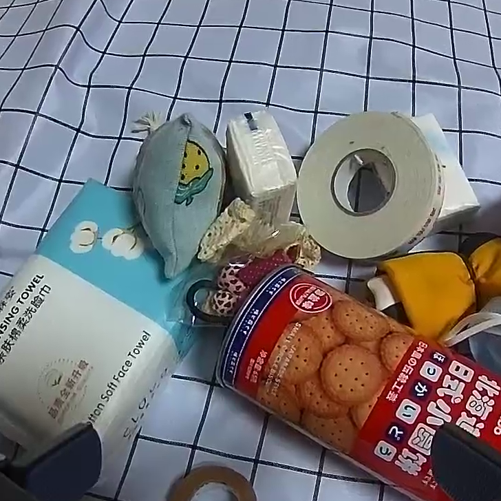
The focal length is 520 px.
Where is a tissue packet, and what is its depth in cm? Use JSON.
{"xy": [261, 169], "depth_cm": 25.9}
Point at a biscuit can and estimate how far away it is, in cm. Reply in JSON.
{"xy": [367, 380], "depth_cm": 21.9}
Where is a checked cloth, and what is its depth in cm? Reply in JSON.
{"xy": [326, 22], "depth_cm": 36.3}
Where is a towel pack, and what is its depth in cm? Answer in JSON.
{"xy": [72, 323], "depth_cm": 24.6}
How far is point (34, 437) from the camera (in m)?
0.233
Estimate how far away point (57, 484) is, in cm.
10.0
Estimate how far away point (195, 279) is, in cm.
25.9
